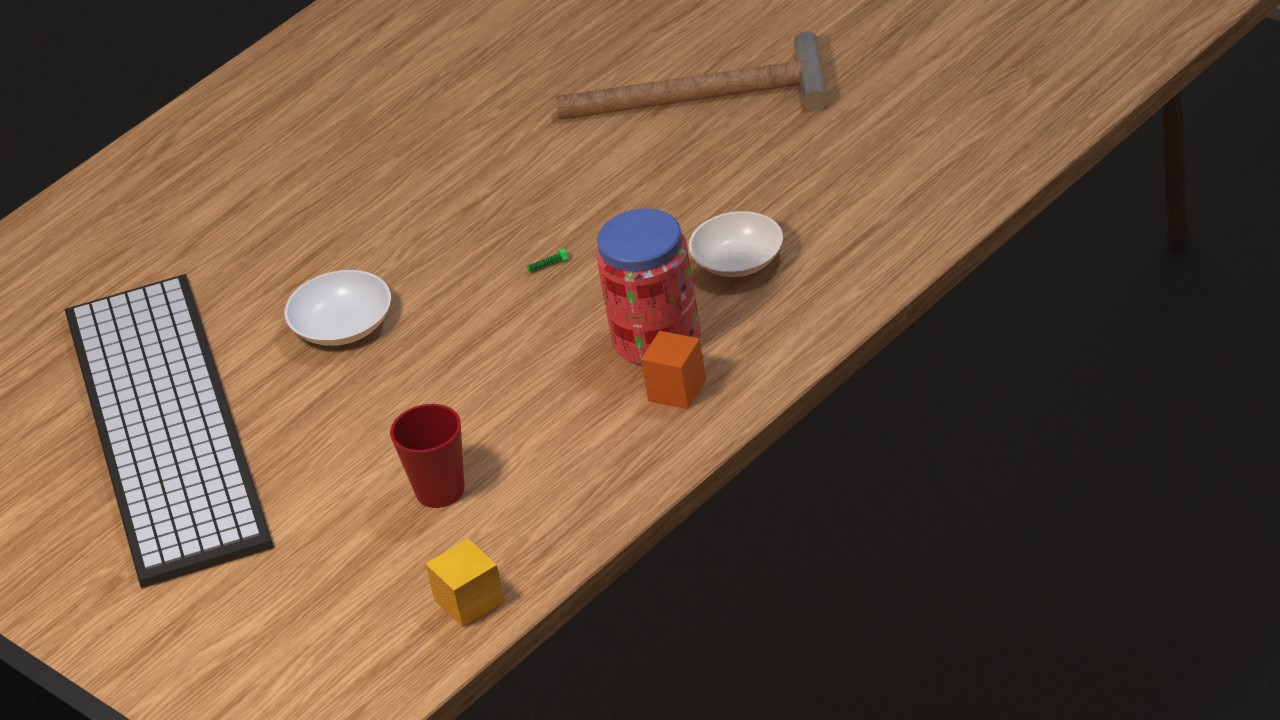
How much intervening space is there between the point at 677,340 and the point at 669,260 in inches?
3.08

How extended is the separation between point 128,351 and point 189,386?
0.096 metres

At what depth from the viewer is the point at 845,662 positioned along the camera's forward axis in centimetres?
431.6

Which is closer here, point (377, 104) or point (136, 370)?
point (136, 370)

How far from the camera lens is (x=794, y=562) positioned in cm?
446.2

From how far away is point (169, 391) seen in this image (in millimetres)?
3443

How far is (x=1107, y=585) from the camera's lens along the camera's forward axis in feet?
14.289

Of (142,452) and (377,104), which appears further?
(377,104)

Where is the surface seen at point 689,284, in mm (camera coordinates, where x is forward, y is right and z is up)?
(3364, 48, 73)

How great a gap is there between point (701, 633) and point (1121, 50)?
3.507ft

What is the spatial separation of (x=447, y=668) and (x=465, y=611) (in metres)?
0.059

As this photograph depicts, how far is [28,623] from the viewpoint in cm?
324.1

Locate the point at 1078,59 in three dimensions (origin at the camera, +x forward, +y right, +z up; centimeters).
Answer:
(368.2, 46.7, 32.0)

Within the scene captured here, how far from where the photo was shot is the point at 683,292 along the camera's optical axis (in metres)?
3.356

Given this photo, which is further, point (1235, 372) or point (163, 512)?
point (1235, 372)

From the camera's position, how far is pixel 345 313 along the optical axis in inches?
138.53

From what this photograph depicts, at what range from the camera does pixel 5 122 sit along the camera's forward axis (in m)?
5.442
